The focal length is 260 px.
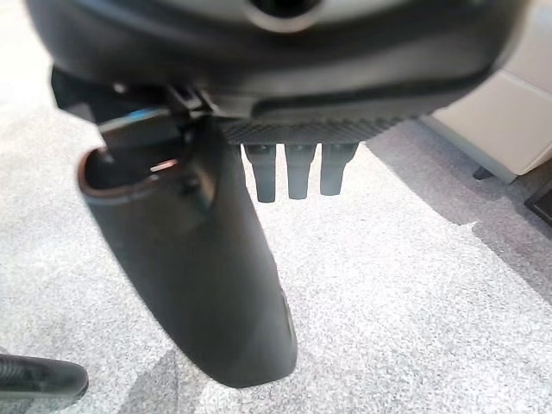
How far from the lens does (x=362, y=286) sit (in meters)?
0.451

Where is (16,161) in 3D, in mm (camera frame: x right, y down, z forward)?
(-709, -143, 711)

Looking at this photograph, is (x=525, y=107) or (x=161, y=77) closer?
(x=161, y=77)

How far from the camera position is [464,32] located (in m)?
0.044

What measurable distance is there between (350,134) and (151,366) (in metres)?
0.460

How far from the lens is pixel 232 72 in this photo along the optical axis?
4.8 cm

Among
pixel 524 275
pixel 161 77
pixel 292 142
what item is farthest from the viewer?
pixel 524 275

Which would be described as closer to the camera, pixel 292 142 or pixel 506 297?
pixel 292 142

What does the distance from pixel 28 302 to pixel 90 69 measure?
0.604 metres

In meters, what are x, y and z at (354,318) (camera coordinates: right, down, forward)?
(0.128, 0.170, 0.421)

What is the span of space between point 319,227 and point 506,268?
1.077ft

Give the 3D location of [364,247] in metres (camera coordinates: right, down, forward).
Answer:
(0.169, 0.063, 0.493)

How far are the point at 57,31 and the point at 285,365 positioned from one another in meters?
0.110

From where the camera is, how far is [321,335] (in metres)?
0.409

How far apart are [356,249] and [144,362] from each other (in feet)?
1.309

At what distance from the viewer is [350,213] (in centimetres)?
53.6

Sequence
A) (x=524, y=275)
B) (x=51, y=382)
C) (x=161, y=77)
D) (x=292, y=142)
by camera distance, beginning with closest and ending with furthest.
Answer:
1. (x=161, y=77)
2. (x=292, y=142)
3. (x=51, y=382)
4. (x=524, y=275)

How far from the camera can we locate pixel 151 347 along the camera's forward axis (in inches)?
16.18

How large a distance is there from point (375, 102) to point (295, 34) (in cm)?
2.1

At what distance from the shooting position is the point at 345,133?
0.241 feet

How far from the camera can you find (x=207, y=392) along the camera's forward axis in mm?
373

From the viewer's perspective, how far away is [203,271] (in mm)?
64

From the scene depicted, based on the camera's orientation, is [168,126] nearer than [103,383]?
Yes
